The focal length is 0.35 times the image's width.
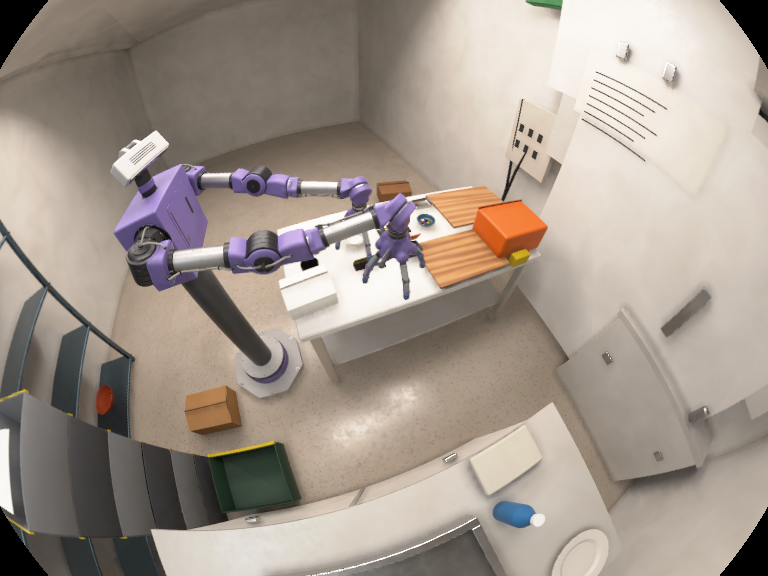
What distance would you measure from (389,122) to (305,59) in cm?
211.4

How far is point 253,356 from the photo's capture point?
145.1 cm

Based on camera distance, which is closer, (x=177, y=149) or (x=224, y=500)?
(x=224, y=500)

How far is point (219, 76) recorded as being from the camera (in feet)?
9.617

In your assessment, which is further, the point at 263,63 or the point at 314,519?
the point at 263,63

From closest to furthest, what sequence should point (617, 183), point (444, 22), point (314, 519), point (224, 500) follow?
1. point (314, 519)
2. point (617, 183)
3. point (224, 500)
4. point (444, 22)

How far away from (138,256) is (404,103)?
3.571m

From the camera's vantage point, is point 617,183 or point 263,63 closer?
point 617,183

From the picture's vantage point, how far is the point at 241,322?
1241mm

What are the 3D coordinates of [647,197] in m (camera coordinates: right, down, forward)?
(1.273, -0.437, 0.780)

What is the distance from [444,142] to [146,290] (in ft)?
12.002

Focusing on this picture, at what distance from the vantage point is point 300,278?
1121 millimetres

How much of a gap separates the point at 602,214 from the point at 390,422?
1758 mm

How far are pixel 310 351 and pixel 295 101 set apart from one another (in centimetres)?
462.6

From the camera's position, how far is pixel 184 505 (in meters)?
0.758

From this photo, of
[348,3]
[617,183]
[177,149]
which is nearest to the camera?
[617,183]

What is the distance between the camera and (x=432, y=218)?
150.4 centimetres

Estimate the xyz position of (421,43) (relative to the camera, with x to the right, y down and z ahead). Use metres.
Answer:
(0.421, -2.744, 2.078)

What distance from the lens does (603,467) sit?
1170 mm

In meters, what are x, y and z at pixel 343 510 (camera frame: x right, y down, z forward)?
(-0.115, 0.633, 0.567)

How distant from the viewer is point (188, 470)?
96.4 cm

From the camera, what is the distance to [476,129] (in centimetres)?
203.5

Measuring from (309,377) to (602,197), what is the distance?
6.937 feet
